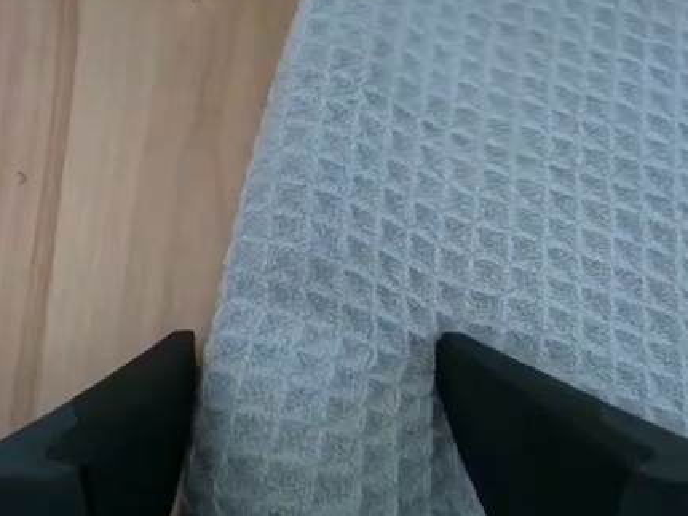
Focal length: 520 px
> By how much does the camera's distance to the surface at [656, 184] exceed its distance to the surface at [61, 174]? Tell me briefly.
2.9 centimeters more distance.
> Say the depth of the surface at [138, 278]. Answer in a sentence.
I'd estimate 9.9 centimeters.
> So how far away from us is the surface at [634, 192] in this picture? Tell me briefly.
About 12.8 centimeters.
